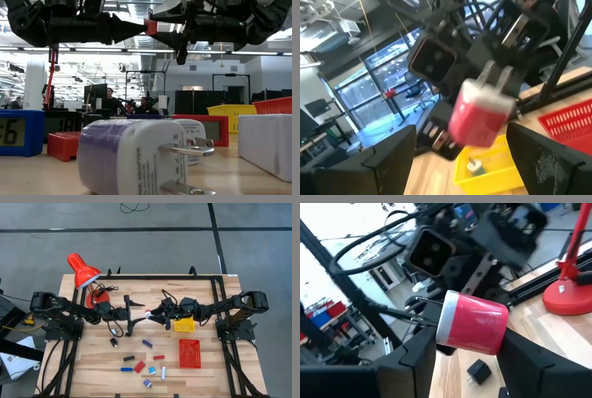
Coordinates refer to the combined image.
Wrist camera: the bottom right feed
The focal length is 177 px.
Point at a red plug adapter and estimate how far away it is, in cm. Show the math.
Location: (473, 327)
Opposite edges: (440, 316), (505, 332)
Size in the image = sqrt((505 - 440)^2 + (332 - 316)^2) = 67 px
True size ≈ 3.4 cm
Distance = focal length * true size / size in the image = 177 * 3.4 / 67 = 9.0 cm
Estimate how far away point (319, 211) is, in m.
3.515
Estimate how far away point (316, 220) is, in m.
3.540
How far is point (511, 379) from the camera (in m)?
0.082
